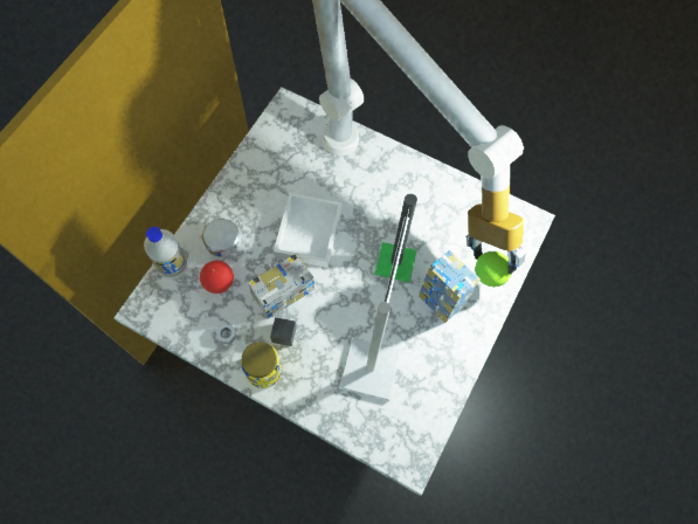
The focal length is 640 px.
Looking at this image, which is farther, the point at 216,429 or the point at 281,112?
the point at 216,429

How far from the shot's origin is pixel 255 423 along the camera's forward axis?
2042 mm

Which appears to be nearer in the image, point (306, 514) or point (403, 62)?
point (403, 62)

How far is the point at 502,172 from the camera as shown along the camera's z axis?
120.7 cm

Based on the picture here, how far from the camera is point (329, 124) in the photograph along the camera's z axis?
1581 mm

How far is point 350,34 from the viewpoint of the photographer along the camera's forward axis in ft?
8.720

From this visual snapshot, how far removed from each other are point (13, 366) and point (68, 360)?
7.04 inches

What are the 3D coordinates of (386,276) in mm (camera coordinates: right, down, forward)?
(85, 33, 1460)

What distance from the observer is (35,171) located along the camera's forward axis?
1.194m

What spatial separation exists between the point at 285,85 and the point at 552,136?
106.4cm

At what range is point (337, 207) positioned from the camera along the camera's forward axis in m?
1.511

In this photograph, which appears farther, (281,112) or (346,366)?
(281,112)

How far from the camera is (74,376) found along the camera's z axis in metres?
2.088

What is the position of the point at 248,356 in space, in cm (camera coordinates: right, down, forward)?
(-20.2, 18.9, 128.0)

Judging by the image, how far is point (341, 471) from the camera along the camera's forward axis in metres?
1.992

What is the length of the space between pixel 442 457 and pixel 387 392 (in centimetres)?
77.8

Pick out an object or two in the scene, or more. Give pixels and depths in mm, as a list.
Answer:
- can [221, 238]: 1457 mm
- cube [283, 331]: 1365 mm
- box [282, 285]: 1366 mm
- jar [261, 365]: 1273 mm

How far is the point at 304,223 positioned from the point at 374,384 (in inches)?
16.31
